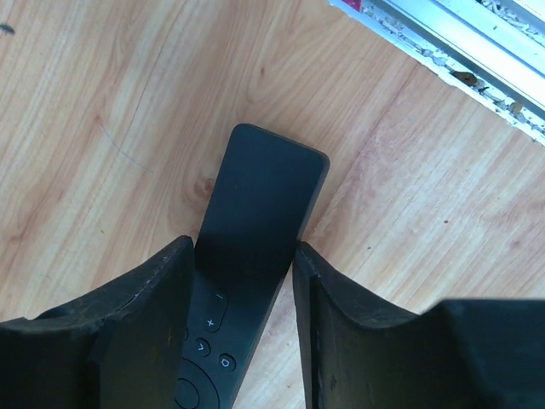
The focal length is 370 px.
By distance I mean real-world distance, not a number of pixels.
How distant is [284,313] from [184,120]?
93mm

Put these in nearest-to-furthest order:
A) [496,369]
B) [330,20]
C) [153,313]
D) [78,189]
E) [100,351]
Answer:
[496,369]
[100,351]
[153,313]
[330,20]
[78,189]

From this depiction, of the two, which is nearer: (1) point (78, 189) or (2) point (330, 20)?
(2) point (330, 20)

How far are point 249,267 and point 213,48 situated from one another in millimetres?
85

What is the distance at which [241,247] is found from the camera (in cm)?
14.3

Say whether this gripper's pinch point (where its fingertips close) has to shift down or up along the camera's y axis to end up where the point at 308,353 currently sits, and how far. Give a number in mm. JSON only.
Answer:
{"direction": "down", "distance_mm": 25}

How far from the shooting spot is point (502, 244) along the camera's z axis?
0.484ft

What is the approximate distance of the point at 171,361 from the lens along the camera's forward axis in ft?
0.36

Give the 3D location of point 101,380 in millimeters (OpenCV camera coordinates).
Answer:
(-29, 30, 60)

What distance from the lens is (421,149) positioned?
0.464 ft

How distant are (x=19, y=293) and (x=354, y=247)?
159 mm

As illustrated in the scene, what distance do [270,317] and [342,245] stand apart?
46 mm

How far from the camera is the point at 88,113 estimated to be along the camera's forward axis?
14.7 centimetres

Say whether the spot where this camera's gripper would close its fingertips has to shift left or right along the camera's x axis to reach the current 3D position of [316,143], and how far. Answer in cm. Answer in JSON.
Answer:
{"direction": "right", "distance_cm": 2.9}

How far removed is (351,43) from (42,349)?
132 millimetres

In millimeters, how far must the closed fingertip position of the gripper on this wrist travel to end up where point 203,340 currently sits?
42

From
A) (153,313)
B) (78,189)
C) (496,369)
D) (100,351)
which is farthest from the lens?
(78,189)

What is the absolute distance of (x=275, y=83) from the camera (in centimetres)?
13.9

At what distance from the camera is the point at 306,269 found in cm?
11.1

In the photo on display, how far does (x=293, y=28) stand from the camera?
13.5cm

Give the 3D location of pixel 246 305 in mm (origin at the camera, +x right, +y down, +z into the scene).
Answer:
(-11, 40, 146)

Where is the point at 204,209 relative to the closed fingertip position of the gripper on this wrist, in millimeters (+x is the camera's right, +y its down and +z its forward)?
(-16, -15, 4)

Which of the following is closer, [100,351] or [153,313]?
[100,351]

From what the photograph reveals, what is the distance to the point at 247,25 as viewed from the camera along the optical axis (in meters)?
0.14

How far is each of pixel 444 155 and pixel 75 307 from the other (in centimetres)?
13.2

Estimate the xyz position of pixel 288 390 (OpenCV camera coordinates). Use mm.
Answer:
(7, 87, 170)

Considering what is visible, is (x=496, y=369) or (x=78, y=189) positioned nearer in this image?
(x=496, y=369)
